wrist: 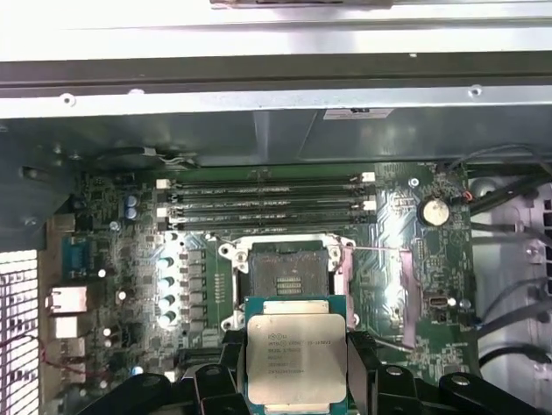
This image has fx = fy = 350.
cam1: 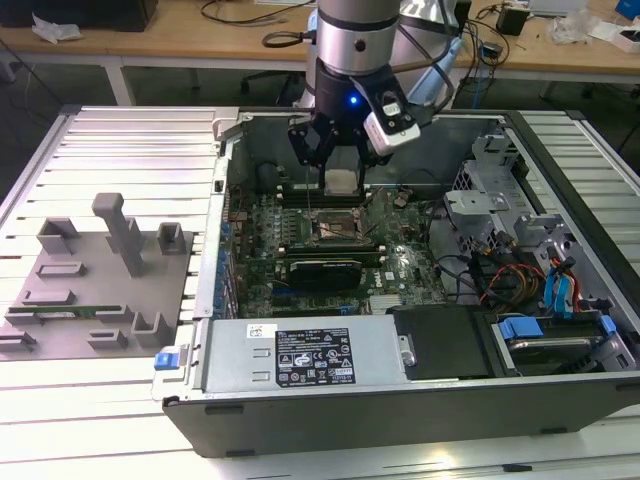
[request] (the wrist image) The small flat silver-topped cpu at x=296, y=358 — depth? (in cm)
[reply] About 14.3 cm.
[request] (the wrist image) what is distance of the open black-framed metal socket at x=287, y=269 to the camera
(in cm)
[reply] About 25.9 cm.
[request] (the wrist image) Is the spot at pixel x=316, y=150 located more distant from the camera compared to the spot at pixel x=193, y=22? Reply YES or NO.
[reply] NO.
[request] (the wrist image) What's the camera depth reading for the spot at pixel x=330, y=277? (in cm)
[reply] About 26.0 cm.
